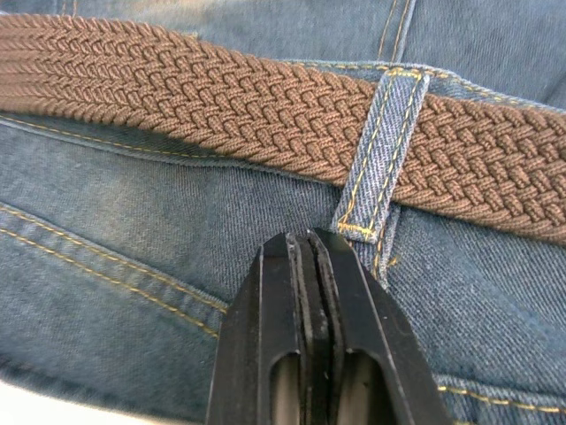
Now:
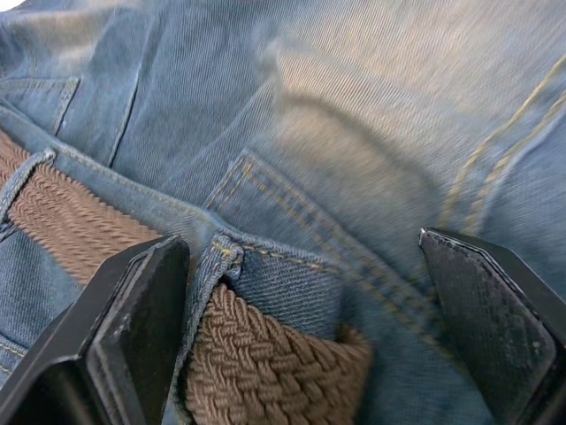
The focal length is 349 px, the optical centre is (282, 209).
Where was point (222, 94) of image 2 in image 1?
out of view
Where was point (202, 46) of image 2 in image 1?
out of view
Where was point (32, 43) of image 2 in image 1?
out of view
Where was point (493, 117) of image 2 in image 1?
out of view
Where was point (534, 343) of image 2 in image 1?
on the gripper
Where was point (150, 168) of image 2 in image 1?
out of view
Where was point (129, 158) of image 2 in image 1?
out of view
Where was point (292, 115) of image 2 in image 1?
out of view
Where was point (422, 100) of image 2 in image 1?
out of view
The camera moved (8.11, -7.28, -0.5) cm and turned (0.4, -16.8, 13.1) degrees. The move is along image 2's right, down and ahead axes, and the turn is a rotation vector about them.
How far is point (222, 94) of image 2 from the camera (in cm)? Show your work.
In image 1: out of view, so can't triangulate
Depth ≈ 13.6 cm
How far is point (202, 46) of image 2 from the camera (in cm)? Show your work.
In image 1: out of view, so can't triangulate
Depth ≈ 14.4 cm
